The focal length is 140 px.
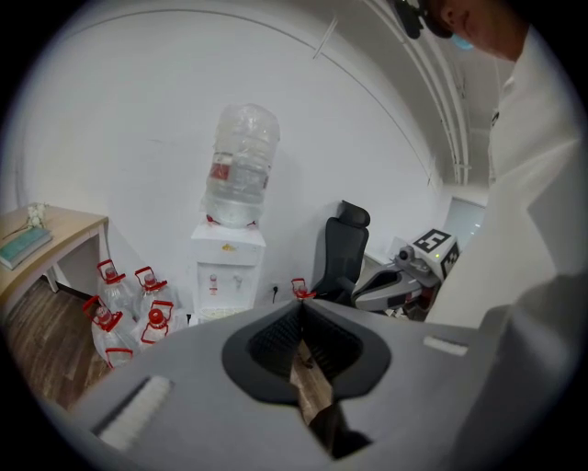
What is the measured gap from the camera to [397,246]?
1.256 m

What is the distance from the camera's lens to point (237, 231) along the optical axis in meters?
0.564

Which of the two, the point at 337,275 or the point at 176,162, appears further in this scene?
the point at 337,275

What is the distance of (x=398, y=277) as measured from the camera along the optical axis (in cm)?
19.5

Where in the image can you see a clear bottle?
[241,166]

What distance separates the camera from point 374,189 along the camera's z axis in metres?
1.171

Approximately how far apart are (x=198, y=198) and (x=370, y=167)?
51.69 inches

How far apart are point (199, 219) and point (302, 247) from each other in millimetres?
697

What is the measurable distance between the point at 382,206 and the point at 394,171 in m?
0.431

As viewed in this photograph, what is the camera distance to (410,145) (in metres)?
1.295

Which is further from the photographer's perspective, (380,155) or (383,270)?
(380,155)

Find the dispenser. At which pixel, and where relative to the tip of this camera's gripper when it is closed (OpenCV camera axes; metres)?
[227,267], offset (-0.297, 0.084, 0.426)

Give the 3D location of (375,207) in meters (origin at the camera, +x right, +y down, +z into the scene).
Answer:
(0.768, -0.265, 1.242)

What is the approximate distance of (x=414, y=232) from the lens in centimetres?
187.2

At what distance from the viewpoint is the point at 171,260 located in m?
0.637

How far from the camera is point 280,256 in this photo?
3.159ft

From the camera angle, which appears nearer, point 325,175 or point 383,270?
point 383,270

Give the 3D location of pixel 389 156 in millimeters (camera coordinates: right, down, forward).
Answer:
(940, -792, 1153)

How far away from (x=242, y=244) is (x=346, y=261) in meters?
0.837
